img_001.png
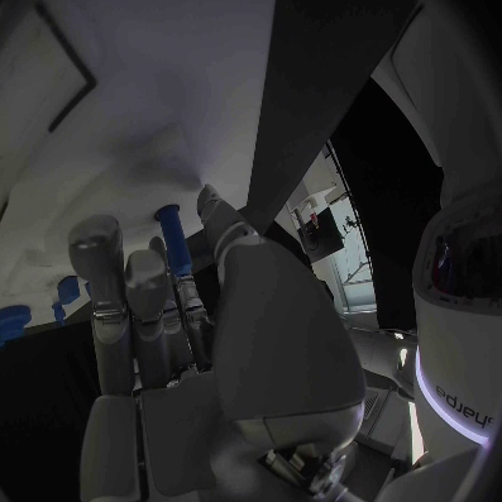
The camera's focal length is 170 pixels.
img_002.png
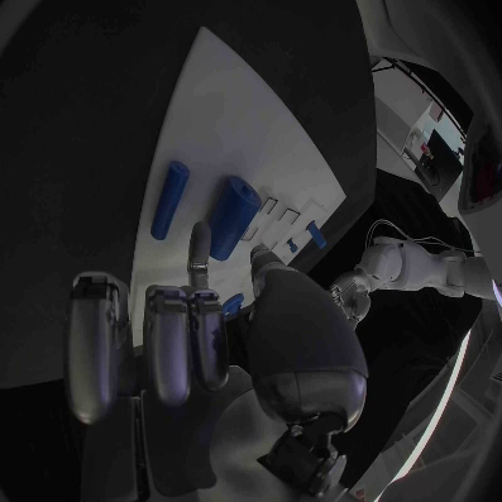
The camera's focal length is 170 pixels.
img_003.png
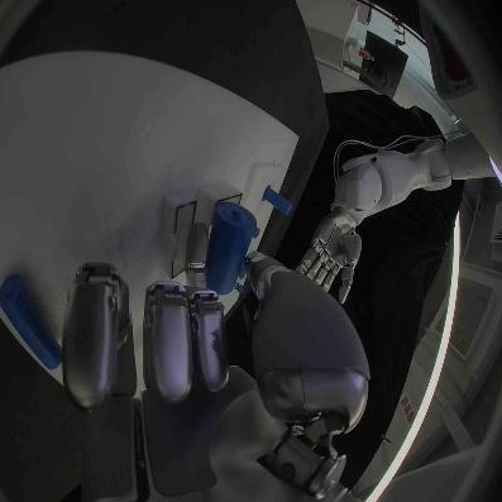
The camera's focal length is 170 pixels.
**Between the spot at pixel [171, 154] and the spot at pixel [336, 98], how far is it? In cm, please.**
154.1 centimeters.

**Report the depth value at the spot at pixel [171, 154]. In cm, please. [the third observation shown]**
9.2 centimeters.

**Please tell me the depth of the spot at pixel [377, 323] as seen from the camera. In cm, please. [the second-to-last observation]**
89.1 centimeters.

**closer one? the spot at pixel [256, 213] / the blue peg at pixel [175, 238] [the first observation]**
The blue peg at pixel [175, 238].

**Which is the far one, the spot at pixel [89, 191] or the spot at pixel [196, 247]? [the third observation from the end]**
The spot at pixel [196, 247].

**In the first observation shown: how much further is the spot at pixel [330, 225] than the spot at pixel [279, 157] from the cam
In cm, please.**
140.8 centimeters.

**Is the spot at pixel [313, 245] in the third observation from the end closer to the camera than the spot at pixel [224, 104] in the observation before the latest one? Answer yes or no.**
No.

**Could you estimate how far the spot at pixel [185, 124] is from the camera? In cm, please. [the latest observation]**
9.0 centimeters.

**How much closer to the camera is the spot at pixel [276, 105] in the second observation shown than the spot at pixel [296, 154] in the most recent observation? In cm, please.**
22.2 centimeters.

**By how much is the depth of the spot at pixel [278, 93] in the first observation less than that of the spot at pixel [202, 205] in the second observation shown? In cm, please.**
5.4 centimeters.

